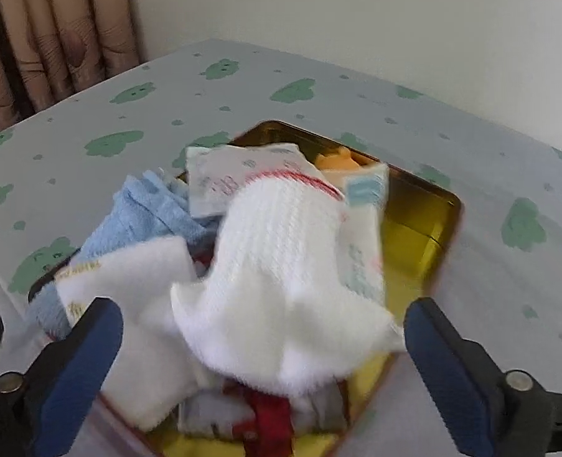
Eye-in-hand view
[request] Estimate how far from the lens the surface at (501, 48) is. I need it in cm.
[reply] It's 34.4cm away.
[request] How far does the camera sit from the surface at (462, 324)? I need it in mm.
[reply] Looks like 236mm.
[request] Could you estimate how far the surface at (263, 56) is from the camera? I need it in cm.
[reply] Maybe 53.3cm.
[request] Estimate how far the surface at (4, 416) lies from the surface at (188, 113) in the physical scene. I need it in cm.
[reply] Roughly 40.6cm in a straight line.
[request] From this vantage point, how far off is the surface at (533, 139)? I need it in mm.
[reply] The depth is 379mm.
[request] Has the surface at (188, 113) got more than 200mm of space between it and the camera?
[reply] Yes
